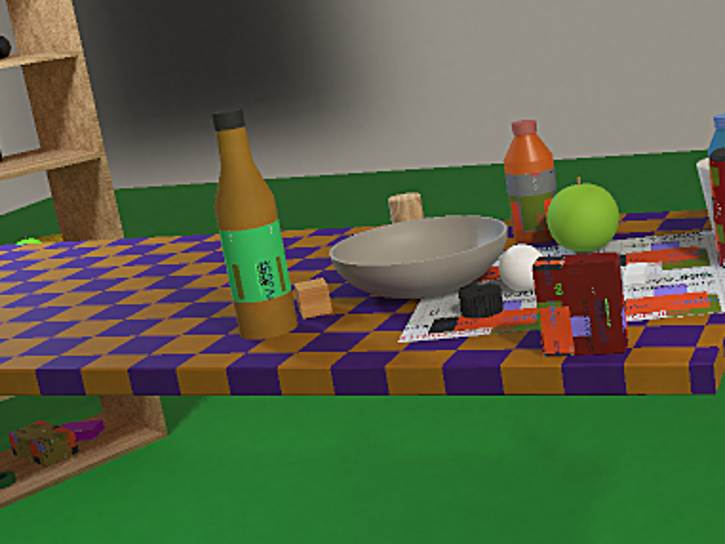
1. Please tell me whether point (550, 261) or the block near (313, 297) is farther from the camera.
the block near (313, 297)
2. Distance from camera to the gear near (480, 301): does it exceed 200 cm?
no
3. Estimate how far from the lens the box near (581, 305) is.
100.4 cm
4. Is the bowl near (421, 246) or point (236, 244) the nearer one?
point (236, 244)
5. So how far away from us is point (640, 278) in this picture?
117.9 cm
